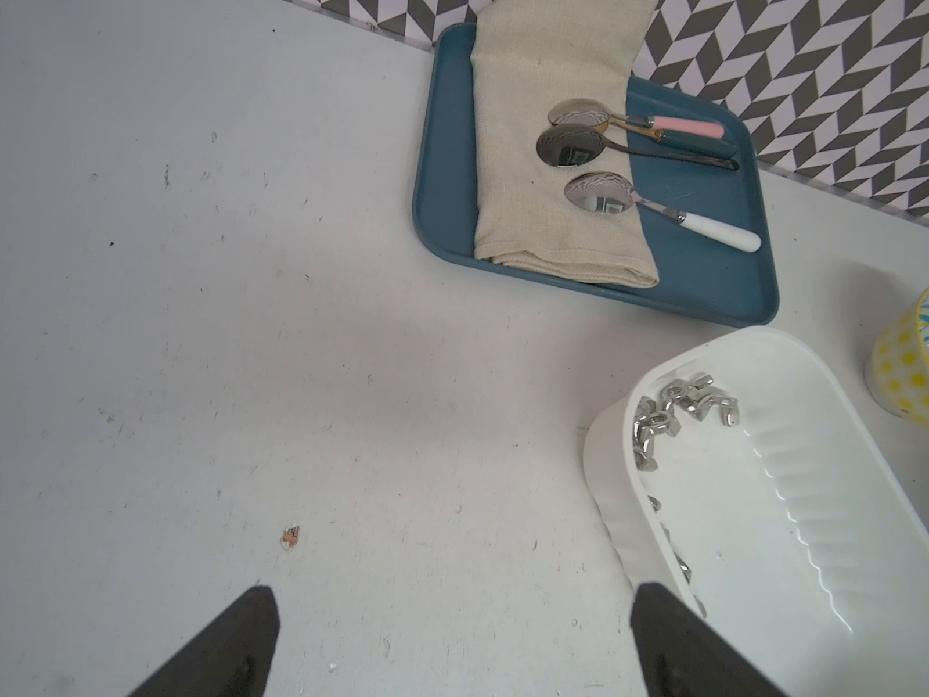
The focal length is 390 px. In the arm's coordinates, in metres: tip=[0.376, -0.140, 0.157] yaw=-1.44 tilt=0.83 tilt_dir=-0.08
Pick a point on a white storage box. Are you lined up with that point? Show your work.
White storage box: at (823, 582)
Where the gripper would land if lowered straight down: (367, 540)
Offset right in the picture ≈ 0.315 m
Offset up in the picture ≈ -0.031 m
Picture right, in the arm's axes = (cos(yaw), sin(yaw)) = (cos(-1.44), sin(-1.44)) = (0.130, -0.991)
Picture up, in the arm's axes = (-sin(yaw), cos(yaw)) = (0.991, 0.130)
Move = offset right × picture right + offset up × picture up = 0.315 × (0.130, -0.991) + (-0.031) × (0.991, 0.130) = (0.010, -0.316) m
Target = tip + move = (0.376, -0.140) + (0.010, -0.316) = (0.386, -0.456) m
Length of the move = √(0.010² + (-0.316)²) = 0.316 m
Lined up (within 0.02 m)? 0.316 ≥ 0.02, so no
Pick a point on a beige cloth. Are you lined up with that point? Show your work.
Beige cloth: at (555, 49)
Where the gripper would land if lowered straight down: (367, 540)
Offset right in the picture ≈ 0.141 m
Offset up in the picture ≈ 0.361 m
Picture right, in the arm's axes = (cos(yaw), sin(yaw)) = (cos(-1.44), sin(-1.44)) = (0.130, -0.991)
Picture up, in the arm's axes = (-sin(yaw), cos(yaw)) = (0.991, 0.130)
Move = offset right × picture right + offset up × picture up = 0.141 × (0.130, -0.991) + 0.361 × (0.991, 0.130) = (0.376, -0.093) m
Target = tip + move = (0.376, -0.140) + (0.376, -0.093) = (0.752, -0.233) m
Length of the move = √(0.376² + (-0.093)²) = 0.387 m
Lined up (within 0.02 m)? 0.387 ≥ 0.02, so no
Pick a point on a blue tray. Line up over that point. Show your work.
Blue tray: at (718, 284)
Where the gripper would land if lowered straight down: (367, 540)
Offset right in the picture ≈ 0.290 m
Offset up in the picture ≈ 0.184 m
Picture right, in the arm's axes = (cos(yaw), sin(yaw)) = (cos(-1.44), sin(-1.44)) = (0.130, -0.991)
Picture up, in the arm's axes = (-sin(yaw), cos(yaw)) = (0.991, 0.130)
Move = offset right × picture right + offset up × picture up = 0.290 × (0.130, -0.991) + 0.184 × (0.991, 0.130) = (0.220, -0.263) m
Target = tip + move = (0.376, -0.140) + (0.220, -0.263) = (0.596, -0.403) m
Length of the move = √(0.220² + (-0.263)²) = 0.343 m
Already lined up (within 0.02 m)? 0.343 ≥ 0.02, so no
